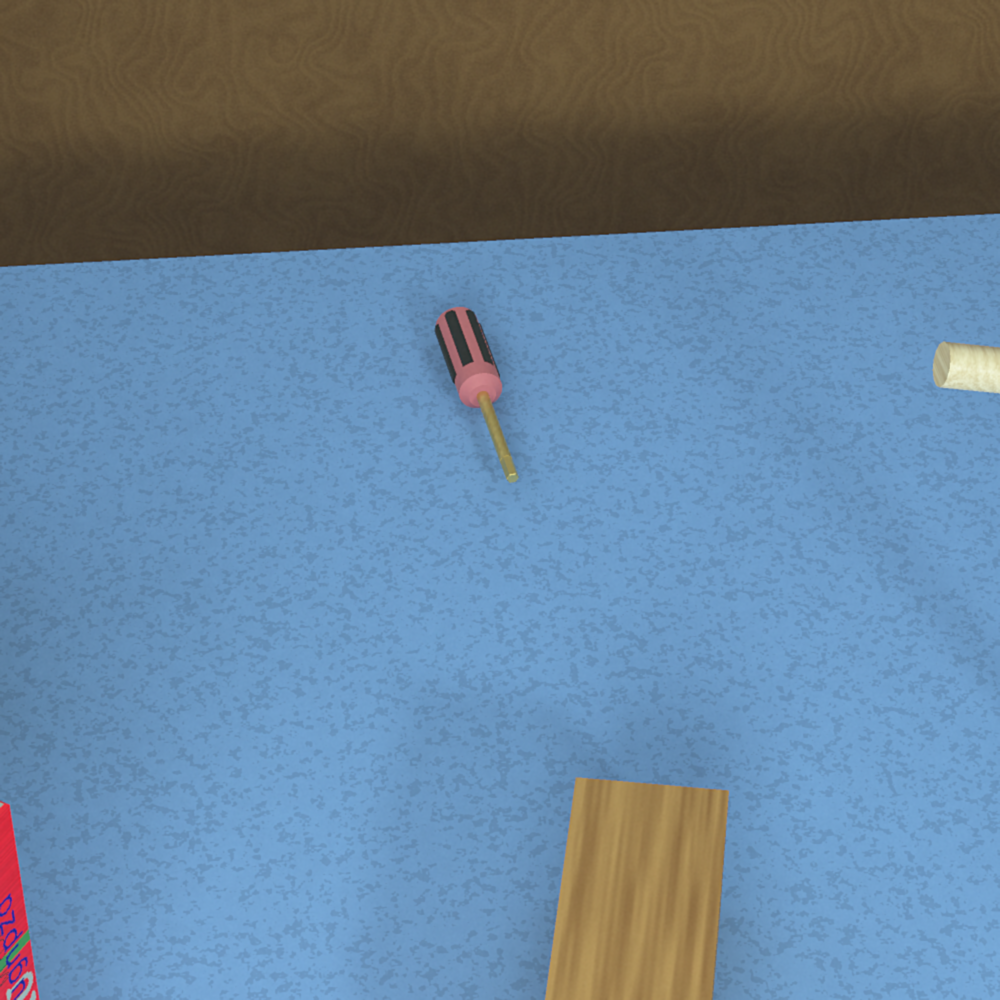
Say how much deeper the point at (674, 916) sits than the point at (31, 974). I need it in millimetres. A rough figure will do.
Approximately 108mm
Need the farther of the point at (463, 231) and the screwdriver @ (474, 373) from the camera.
The point at (463, 231)
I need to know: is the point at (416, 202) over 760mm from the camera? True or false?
True
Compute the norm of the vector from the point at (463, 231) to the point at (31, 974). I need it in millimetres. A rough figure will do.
Approximately 780mm
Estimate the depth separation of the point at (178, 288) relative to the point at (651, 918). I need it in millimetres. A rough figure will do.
Approximately 306mm
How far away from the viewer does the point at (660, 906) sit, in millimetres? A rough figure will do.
Approximately 830mm
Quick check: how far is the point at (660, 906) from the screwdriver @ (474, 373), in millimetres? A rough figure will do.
Approximately 289mm
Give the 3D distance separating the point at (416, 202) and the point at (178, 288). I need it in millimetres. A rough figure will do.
Approximately 325mm
